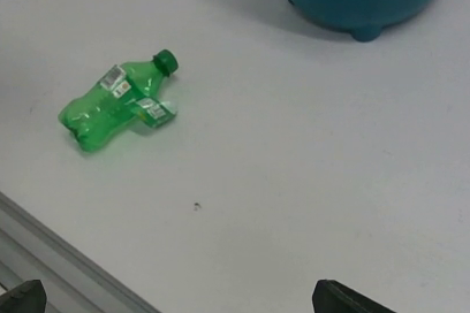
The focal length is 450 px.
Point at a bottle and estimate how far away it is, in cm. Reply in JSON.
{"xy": [124, 97], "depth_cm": 52.9}
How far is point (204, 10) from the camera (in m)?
0.638
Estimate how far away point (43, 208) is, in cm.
54.2
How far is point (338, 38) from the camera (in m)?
0.559
